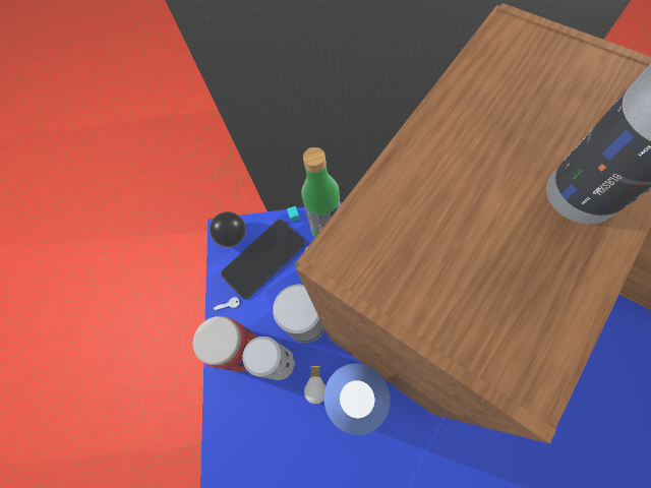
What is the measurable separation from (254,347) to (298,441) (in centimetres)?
19.1

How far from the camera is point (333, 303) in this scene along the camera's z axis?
1.007ft

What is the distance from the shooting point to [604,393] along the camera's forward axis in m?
0.572

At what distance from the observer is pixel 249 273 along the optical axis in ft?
2.238

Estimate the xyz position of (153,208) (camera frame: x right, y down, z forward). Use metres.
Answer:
(-0.780, -0.159, 1.677)

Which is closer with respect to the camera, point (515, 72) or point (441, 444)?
point (515, 72)

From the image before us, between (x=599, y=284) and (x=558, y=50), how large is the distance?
0.226 meters

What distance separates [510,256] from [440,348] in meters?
0.087

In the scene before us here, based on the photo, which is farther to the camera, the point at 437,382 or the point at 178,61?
the point at 178,61

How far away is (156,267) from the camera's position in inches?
61.62

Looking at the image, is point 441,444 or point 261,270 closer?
point 441,444

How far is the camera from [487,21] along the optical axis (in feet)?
1.201

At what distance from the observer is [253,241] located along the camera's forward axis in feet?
2.321

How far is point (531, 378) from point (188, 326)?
4.627 ft

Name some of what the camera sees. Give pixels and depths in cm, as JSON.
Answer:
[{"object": "bulb", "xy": [314, 386], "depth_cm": 57.6}, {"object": "jar", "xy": [222, 343], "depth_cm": 51.9}, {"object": "can", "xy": [268, 359], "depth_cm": 50.0}, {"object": "bottle", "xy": [357, 399], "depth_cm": 31.9}]

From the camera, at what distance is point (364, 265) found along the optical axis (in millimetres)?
280

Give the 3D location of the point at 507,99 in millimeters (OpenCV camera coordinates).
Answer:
(161, -129, 329)

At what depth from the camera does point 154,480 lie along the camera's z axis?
4.153 feet
